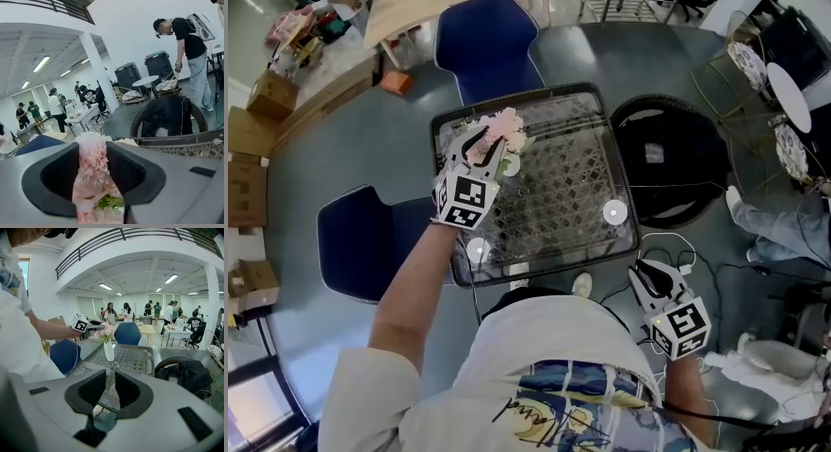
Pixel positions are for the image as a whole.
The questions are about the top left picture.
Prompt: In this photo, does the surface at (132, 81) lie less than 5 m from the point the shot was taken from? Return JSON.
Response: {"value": true}

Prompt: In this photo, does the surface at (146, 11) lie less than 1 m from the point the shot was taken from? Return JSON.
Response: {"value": false}

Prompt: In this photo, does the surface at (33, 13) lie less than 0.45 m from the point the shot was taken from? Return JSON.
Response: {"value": false}

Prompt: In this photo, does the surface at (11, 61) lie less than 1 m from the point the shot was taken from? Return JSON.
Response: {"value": false}

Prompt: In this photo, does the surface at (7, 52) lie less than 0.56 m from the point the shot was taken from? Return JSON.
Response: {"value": false}

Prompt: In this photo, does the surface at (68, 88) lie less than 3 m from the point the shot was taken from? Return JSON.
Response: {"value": false}

